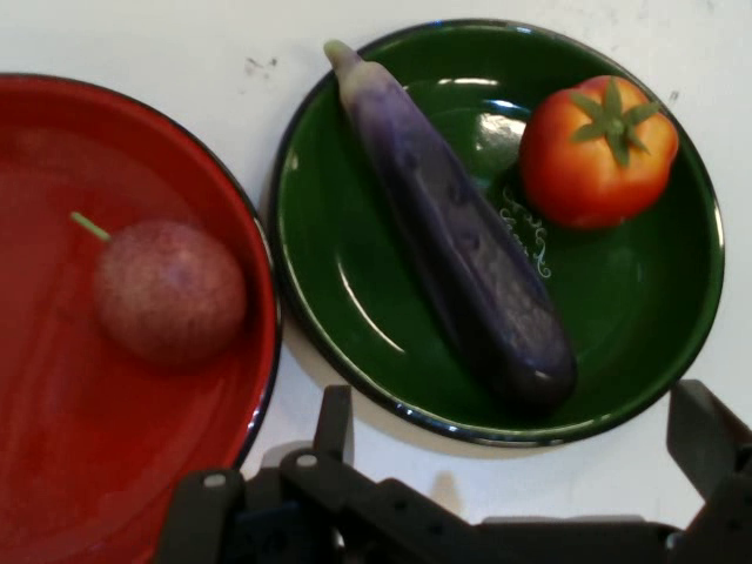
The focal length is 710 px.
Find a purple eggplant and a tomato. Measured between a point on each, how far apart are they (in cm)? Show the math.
Purple eggplant: pixel (464, 229), depth ~ 33.0 cm
Tomato: pixel (598, 152), depth ~ 32.5 cm
Difference in the image plane ~ 6.9 cm
Depth difference = 33.0 - 32.5 = 0.5 cm
Distance = sqrt(difference in the image plane**2 + depth difference**2) = sqrt(6.9**2 + 0.5**2) = 6.9 cm
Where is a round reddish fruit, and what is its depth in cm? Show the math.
Position in the image: (168, 293)
Opposite edges: (94, 278), (246, 309)
Span in pixels = sqrt((246 - 94)**2 + (309 - 278)**2) = 155 px
Actual span ~ 6.2 cm
Depth = focal length * actual span / span in pixels = 710 * 6.2 / 155 = 28.4 cm
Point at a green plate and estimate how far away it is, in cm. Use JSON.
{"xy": [635, 306], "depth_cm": 36.6}
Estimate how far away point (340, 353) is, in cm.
31.3
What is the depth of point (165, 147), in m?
0.338
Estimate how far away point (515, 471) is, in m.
0.335
